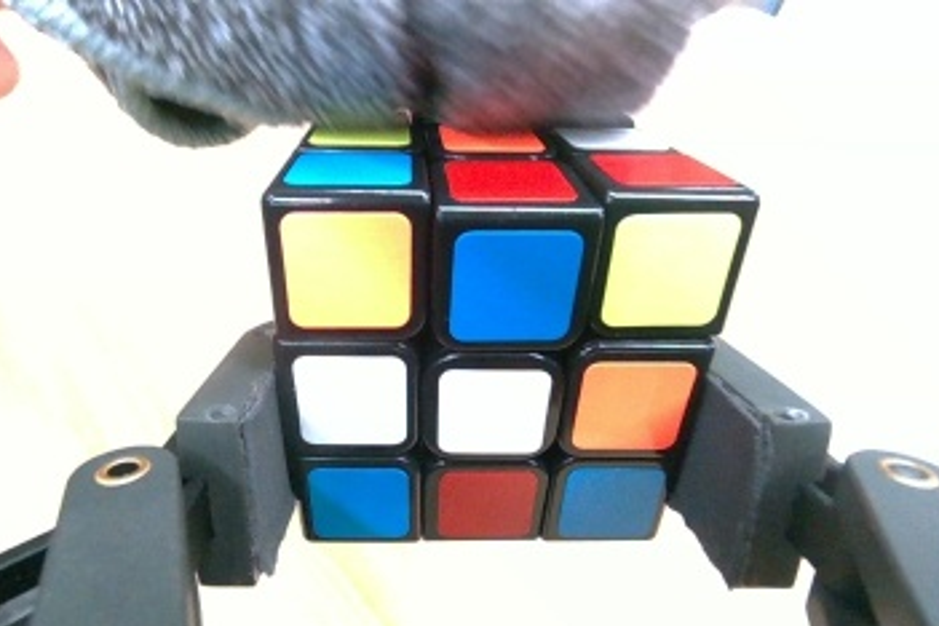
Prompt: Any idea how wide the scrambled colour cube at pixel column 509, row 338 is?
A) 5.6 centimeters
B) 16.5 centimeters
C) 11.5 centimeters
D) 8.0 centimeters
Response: A) 5.6 centimeters

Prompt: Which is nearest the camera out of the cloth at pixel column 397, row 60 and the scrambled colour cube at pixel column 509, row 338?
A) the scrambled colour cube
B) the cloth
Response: A) the scrambled colour cube

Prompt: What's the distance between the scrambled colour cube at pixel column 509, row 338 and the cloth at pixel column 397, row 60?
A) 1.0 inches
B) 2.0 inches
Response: B) 2.0 inches

